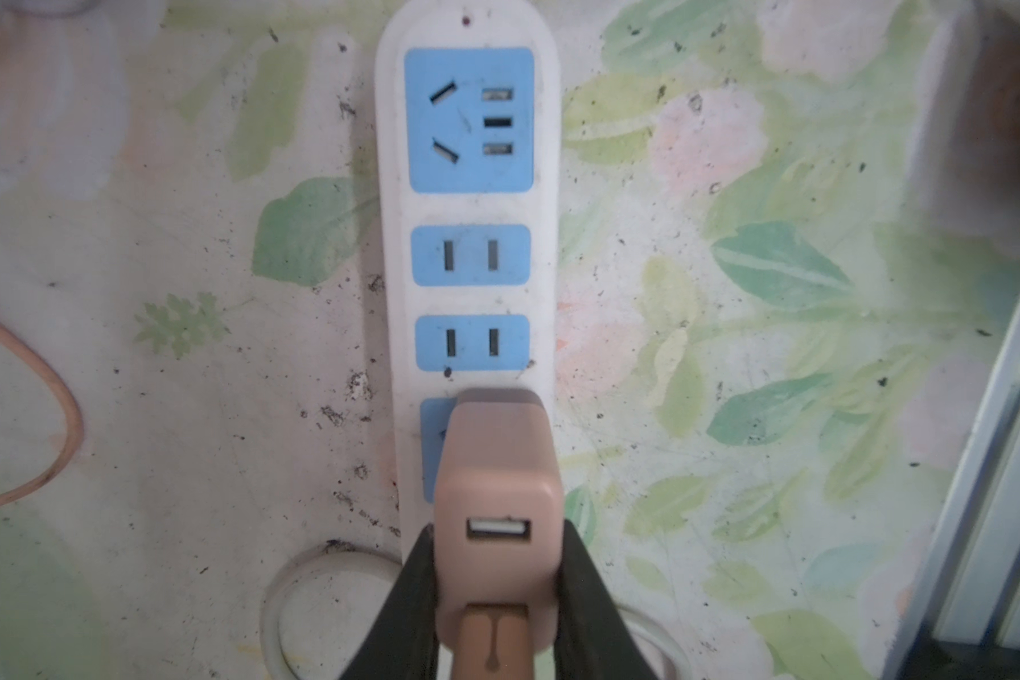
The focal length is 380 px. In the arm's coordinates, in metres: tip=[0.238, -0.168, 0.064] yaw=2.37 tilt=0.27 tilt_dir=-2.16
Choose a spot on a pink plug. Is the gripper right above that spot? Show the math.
Pink plug: at (494, 467)
Going straight down, the gripper lands at: (494, 550)
Offset right in the image ≈ 0.000 m
Offset up in the image ≈ 0.027 m
Image right, in the arm's axes = (cos(yaw), sin(yaw)) = (cos(2.37), sin(2.37)) = (-0.717, 0.697)
Image up, in the arm's axes = (-sin(yaw), cos(yaw)) = (-0.697, -0.717)
Move = offset right × image right + offset up × image up = 0.000 × (-0.717, 0.697) + 0.027 × (-0.697, -0.717) = (-0.019, -0.019) m
New position = tip + move = (0.238, -0.168) + (-0.019, -0.019) = (0.219, -0.187) m
Length of the move = √((-0.019)² + (-0.019)²) = 0.027 m
Lined up (within 0.02 m)? 0.027 ≥ 0.02, so no
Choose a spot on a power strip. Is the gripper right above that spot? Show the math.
Power strip: at (467, 206)
Going straight down, the gripper lands at: (494, 550)
Offset right in the image ≈ -0.009 m
Offset up in the image ≈ 0.078 m
Image right, in the arm's axes = (cos(yaw), sin(yaw)) = (cos(2.37), sin(2.37)) = (-0.717, 0.697)
Image up, in the arm's axes = (-sin(yaw), cos(yaw)) = (-0.697, -0.717)
Move = offset right × image right + offset up × image up = -0.009 × (-0.717, 0.697) + 0.078 × (-0.697, -0.717) = (-0.048, -0.062) m
New position = tip + move = (0.238, -0.168) + (-0.048, -0.062) = (0.190, -0.230) m
Length of the move = √((-0.048)² + (-0.062)²) = 0.078 m
Lined up (within 0.02 m)? 0.078 ≥ 0.02, so no
